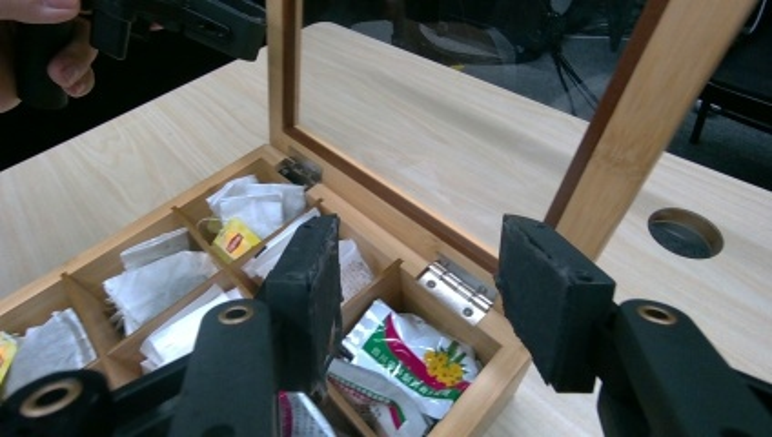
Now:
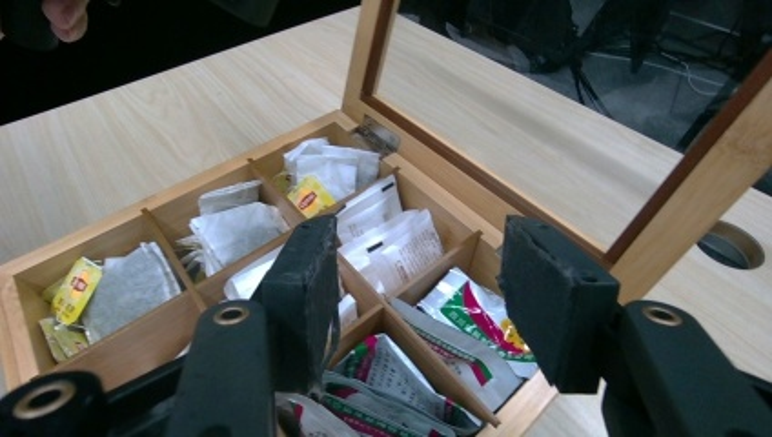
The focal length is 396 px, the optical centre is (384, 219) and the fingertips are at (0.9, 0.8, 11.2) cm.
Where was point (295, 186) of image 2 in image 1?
[222, 230]
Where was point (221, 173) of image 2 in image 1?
[143, 227]
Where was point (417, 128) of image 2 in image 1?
[338, 157]
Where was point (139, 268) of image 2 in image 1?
[51, 339]
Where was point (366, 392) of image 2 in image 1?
out of view
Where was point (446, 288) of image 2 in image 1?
[369, 323]
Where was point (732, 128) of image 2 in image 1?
[603, 140]
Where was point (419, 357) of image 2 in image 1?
[332, 406]
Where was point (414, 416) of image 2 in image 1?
out of view
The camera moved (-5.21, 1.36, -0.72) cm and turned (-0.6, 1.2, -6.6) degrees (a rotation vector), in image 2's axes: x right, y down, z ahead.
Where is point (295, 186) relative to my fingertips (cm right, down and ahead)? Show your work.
In image 1: (222, 230)
Lens distortion: small
With the camera's turn undone = (222, 230) rotated by (0.6, -1.2, 6.6) degrees = (212, 207)
Disparity in x = 212 - 295 = -83 px
Pixels from centre = 212 - 384 = -172 px
Depth = (focal length × move right - pixels from centre × move ahead) / disparity = (396 × (-5.21) - (-172) × (-0.72)) / (-83) = (-2063.16 - 123.84) / (-83) = -2187 / (-83) = 26.3 cm
Right of the camera = (x - centre x) × depth / focal length = (295 - 384) × 26.3 / 396 = -5.9 cm
Down from the camera = (y - centre y) × depth / focal length = (186 - 219) × 26.3 / 396 = -2.2 cm
From the fingertips = (right, down, depth) - fingertips = (-5.9, -2.2, 26.3) - (0.9, 0.8, 11.2) = (-6.8, -3.0, 15.1) cm
If I closed now, would that point be between the fingertips? no
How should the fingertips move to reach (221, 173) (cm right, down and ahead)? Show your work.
In image 1: (143, 227)
Lens distortion: small
With the camera's turn undone = (143, 227) rotated by (0.6, -1.2, 6.6) degrees = (132, 194)
Disparity in x = 132 - 221 = -89 px
Pixels from centre = 132 - 384 = -252 px
Depth = (focal length × move right - pixels from centre × move ahead) / disparity = (396 × (-5.21) - (-252) × (-0.72)) / (-89) = (-2063.16 - 181.44) / (-89) = -2244.6 / (-89) = 25.2 cm
Right of the camera = (x - centre x) × depth / focal length = (221 - 384) × 25.2 / 396 = -10.4 cm
Down from the camera = (y - centre y) × depth / focal length = (173 - 219) × 25.2 / 396 = -2.9 cm
From the fingertips = (right, down, depth) - fingertips = (-10.4, -2.9, 25.2) - (0.9, 0.8, 11.2) = (-11.3, -3.7, 14.0) cm
If I closed now, would that point be between the fingertips? no
